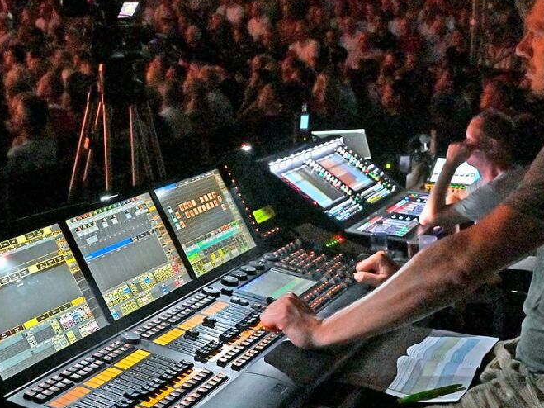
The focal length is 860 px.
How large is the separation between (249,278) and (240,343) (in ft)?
1.44

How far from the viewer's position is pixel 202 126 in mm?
5474

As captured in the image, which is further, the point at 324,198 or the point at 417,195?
the point at 417,195

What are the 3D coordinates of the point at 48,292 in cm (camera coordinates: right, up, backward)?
(-49, -19, -188)

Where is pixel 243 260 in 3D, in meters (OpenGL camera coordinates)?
(-0.08, -0.17, -2.56)

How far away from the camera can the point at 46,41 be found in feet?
29.2

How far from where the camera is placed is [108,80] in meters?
2.96

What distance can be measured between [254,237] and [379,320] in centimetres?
111

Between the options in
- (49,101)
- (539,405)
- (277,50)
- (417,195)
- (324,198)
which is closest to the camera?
(539,405)

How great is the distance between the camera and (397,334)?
7.72 ft

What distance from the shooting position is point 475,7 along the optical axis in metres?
6.24

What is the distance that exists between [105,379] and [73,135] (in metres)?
3.24

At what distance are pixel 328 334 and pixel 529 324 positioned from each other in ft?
1.28

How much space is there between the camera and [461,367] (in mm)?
2042

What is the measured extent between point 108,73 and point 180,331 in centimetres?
124

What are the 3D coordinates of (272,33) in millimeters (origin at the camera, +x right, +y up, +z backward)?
(7, 1702, -8690)

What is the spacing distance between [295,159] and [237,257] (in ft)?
2.45

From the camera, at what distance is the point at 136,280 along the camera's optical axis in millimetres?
2134

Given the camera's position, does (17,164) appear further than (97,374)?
Yes

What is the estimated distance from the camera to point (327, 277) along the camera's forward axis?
2.49 meters

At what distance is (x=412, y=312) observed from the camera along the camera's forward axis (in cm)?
155

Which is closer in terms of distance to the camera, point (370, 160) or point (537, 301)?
point (537, 301)

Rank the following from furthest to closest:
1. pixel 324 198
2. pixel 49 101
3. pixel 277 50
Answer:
pixel 277 50 > pixel 49 101 > pixel 324 198
